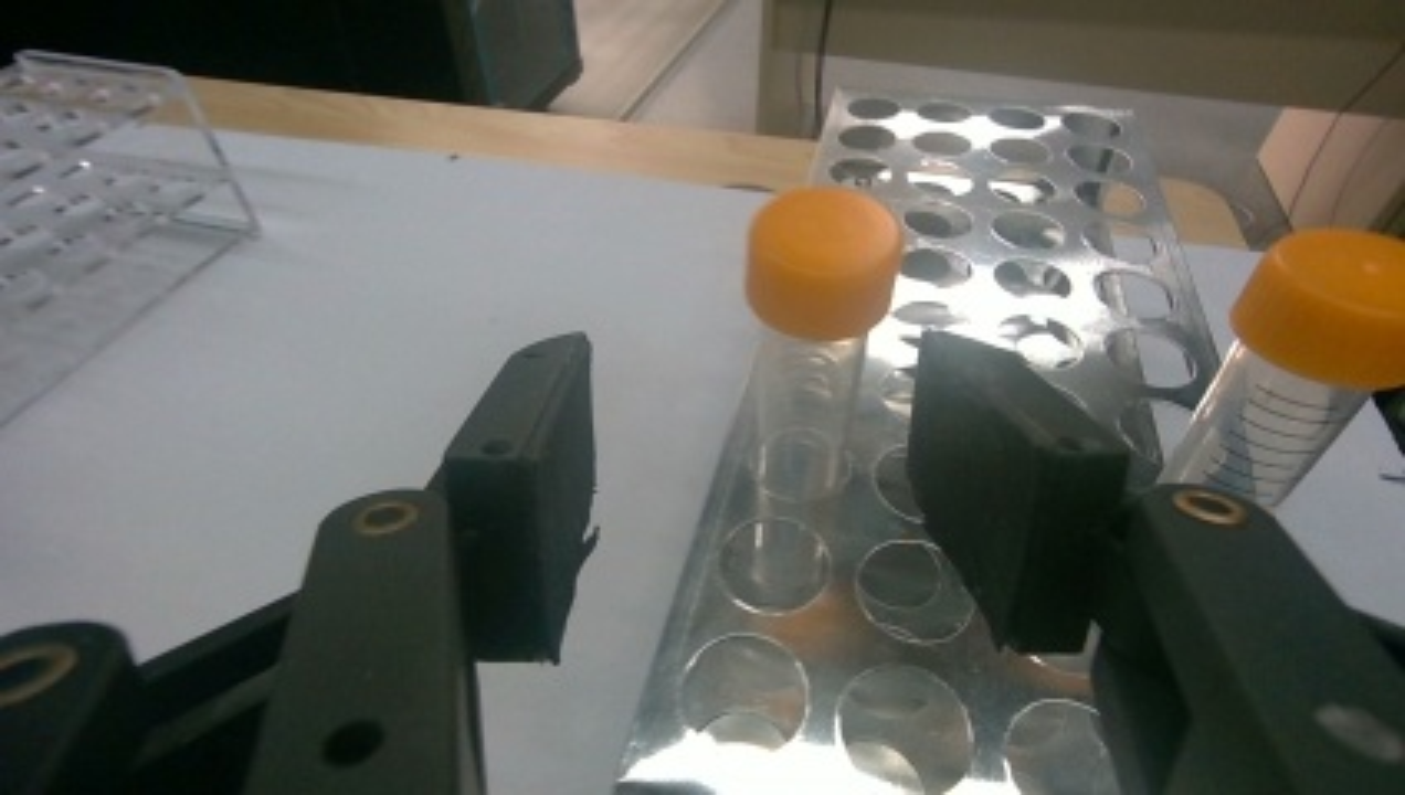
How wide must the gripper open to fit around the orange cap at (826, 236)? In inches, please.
0.7
